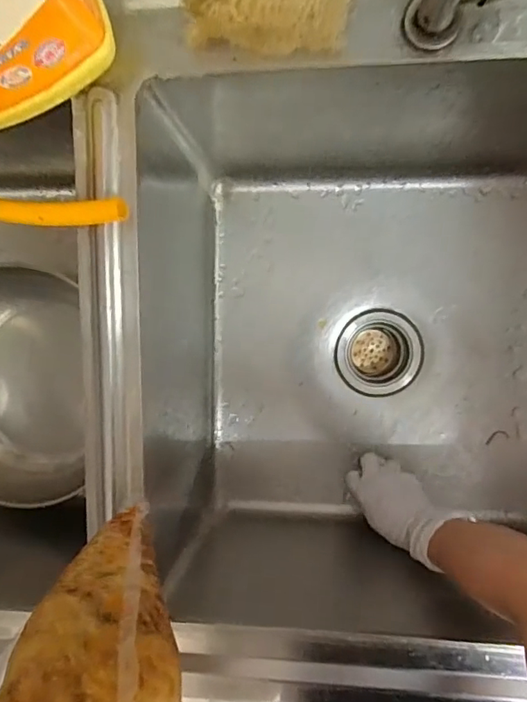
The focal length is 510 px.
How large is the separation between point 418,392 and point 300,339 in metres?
0.175

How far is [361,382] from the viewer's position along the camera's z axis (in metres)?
0.690

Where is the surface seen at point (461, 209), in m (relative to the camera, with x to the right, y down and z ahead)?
(0.251, -0.177, 0.662)

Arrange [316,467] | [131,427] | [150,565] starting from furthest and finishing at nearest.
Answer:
[316,467] → [131,427] → [150,565]

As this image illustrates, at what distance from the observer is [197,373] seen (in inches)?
26.09

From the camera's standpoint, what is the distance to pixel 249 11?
0.368 metres

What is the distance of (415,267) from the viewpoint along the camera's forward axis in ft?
2.215

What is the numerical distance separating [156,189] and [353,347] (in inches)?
14.42

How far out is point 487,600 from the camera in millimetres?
376

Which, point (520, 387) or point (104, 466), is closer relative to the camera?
point (104, 466)

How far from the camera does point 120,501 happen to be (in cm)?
42.4

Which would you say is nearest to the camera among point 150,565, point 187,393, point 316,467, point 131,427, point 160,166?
point 150,565

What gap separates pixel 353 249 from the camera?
67.4cm

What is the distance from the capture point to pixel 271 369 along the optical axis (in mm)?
700

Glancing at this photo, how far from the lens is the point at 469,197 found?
25.88 inches

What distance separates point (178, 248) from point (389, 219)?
0.915 ft

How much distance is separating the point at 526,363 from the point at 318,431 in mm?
280

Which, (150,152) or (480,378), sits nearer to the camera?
(150,152)

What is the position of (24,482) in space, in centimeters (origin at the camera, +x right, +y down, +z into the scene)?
(-30.9, 17.2, 64.3)

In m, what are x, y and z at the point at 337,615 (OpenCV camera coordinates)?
(0.112, 0.403, 0.743)

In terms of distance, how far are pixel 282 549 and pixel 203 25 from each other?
0.645 meters

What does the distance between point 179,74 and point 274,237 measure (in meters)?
0.290

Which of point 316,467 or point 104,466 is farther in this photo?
point 316,467
